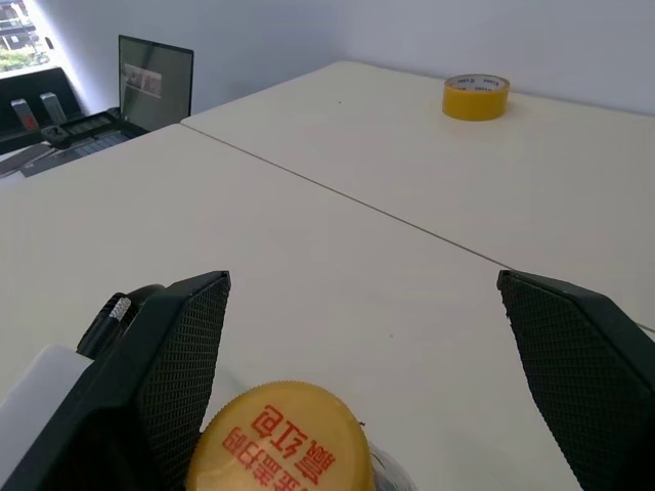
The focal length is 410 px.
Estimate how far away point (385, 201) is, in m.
0.405
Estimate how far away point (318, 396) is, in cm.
7.3
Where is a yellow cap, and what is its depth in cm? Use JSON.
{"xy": [288, 435], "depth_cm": 7.1}
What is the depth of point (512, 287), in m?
0.097
